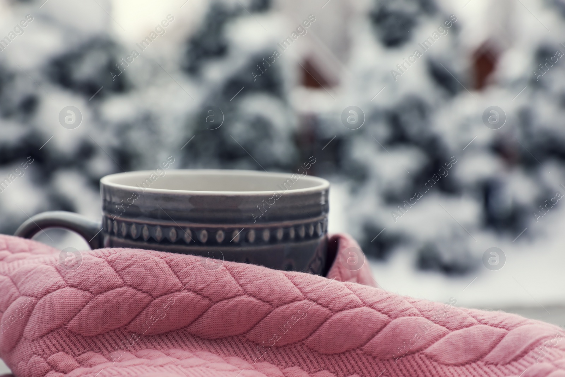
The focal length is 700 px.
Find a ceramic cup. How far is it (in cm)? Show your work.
Location: (209, 217)
Opposite edges: (29, 219), (327, 221)
Size in the image = sqrt((327 - 29)**2 + (221 - 219)**2) = 298 px
True size ~ 13.0 cm
Depth = focal length * true size / size in the image = 700 * 13.0 / 298 = 30.5 cm
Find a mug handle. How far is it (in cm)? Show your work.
Location: (63, 223)
Opposite edges: (21, 224), (100, 230)
Size in the image = sqrt((100 - 21)**2 + (230 - 224)**2) = 79 px
True size ~ 3.9 cm
Depth = focal length * true size / size in the image = 700 * 3.9 / 79 = 34.6 cm
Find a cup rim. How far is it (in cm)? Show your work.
Location: (290, 191)
Opposite edges: (100, 181), (329, 184)
Size in the image = sqrt((329 - 100)**2 + (184 - 181)**2) = 229 px
True size ~ 10.7 cm
Depth = focal length * true size / size in the image = 700 * 10.7 / 229 = 32.7 cm
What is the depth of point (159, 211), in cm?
29.7
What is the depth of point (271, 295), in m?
0.29
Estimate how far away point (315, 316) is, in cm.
28.8
